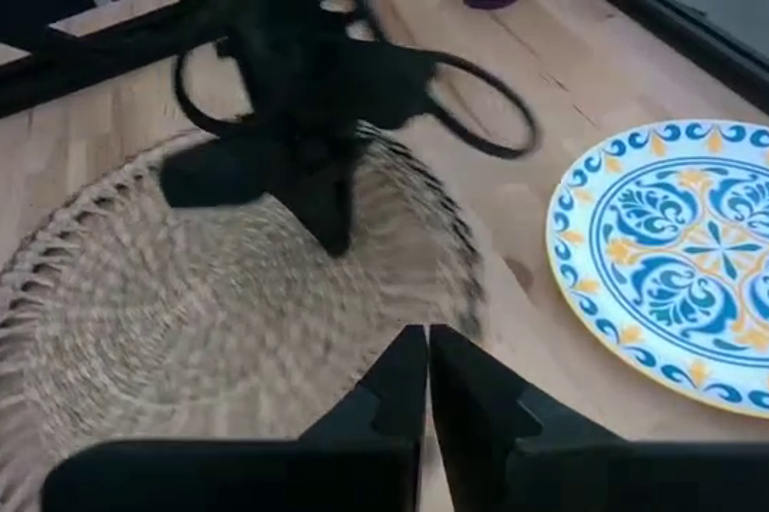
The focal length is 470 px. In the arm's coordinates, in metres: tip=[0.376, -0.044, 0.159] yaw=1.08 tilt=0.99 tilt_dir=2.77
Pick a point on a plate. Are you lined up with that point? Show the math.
Plate: pixel (690, 215)
Where the gripper would land if it went straight down: (461, 477)
Gap right in the picture: about 0.164 m
Gap up in the picture: about 0.152 m
Picture right, in the arm's axes = (cos(yaw), sin(yaw)) = (cos(1.08), sin(1.08)) = (0.471, 0.882)
Picture up, in the arm's axes = (-sin(yaw), cos(yaw)) = (-0.882, 0.471)
Move = gap right * picture right + gap up * picture up = 0.164 * (0.471, 0.882) + 0.152 * (-0.882, 0.471) = (-0.057, 0.216) m
Target = tip + move = (0.376, -0.044) + (-0.057, 0.216) = (0.319, 0.172) m
Length of the move = sqrt((-0.057)^2 + 0.216^2) = 0.223 m
Lined up (within 0.02 m)? 0.223 >= 0.02, so no
